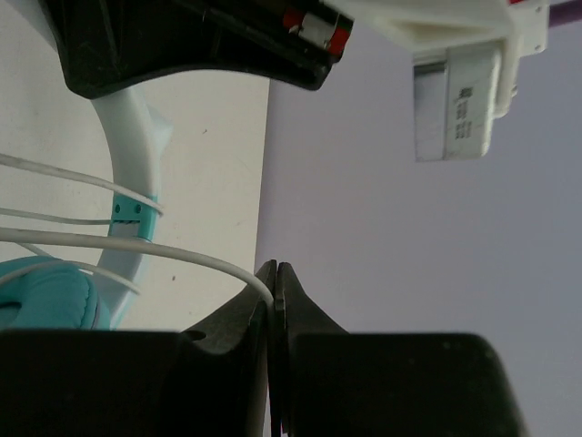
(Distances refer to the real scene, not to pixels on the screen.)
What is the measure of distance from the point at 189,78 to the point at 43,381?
47.8cm

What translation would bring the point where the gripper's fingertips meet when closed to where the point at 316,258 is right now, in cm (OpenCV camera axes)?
(5.1, 4.5, 49.5)

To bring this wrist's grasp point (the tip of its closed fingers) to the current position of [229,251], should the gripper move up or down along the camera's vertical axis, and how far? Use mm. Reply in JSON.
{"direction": "down", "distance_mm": 30}

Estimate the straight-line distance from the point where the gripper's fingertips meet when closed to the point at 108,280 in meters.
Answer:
0.08

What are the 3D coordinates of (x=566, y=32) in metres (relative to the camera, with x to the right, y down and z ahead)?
(0.356, -0.248, 0.458)

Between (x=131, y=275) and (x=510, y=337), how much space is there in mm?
558

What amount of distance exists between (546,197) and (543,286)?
0.414 ft

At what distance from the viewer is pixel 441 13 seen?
0.10m

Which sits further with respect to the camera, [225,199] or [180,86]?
[225,199]

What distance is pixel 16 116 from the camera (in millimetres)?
284

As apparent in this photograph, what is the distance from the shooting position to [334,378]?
30 millimetres

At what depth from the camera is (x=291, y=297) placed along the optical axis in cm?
9.7

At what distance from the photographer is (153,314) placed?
459 millimetres

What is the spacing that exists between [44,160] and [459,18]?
337 millimetres

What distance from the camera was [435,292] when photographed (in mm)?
565

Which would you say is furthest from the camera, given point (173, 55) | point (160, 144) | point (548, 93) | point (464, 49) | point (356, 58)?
point (356, 58)

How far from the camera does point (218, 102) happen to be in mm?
512

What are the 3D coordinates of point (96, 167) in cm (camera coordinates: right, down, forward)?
(-19.5, -5.6, 35.5)

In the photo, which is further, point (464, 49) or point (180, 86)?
point (180, 86)

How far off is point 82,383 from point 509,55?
0.419ft

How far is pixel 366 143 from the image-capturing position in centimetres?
58.7

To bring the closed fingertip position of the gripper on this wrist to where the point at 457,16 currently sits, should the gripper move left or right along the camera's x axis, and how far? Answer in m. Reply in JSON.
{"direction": "right", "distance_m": 0.053}

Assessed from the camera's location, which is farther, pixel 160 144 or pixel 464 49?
pixel 160 144

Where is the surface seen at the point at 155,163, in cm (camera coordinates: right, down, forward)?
(-7.1, -3.2, 18.6)

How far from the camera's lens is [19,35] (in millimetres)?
278

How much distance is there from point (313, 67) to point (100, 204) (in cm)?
32.4

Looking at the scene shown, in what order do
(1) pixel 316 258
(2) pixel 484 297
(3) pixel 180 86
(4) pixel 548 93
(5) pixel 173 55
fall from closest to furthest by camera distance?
(5) pixel 173 55 < (3) pixel 180 86 < (4) pixel 548 93 < (2) pixel 484 297 < (1) pixel 316 258
